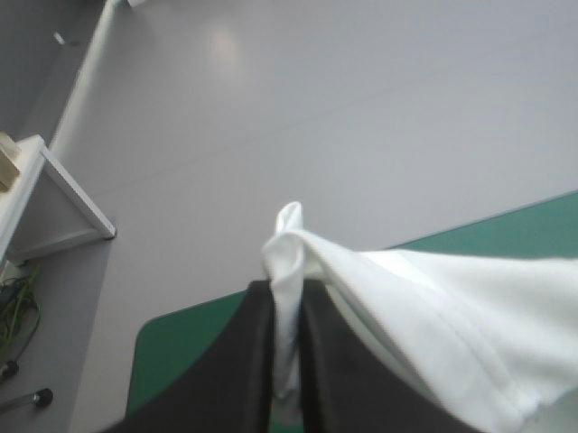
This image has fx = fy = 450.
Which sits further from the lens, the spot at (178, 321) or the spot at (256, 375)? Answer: The farther one is the spot at (178, 321).
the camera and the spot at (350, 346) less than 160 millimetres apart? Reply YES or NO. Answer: YES
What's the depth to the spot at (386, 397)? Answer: It's roughly 67 millimetres from the lens.
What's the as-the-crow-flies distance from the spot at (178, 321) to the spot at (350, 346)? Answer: Estimated: 719 millimetres.
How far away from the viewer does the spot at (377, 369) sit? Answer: 77 millimetres from the camera.
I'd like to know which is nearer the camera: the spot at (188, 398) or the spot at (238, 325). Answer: I'd say the spot at (188, 398).
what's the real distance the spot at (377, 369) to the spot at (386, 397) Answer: They're about 10 millimetres apart.
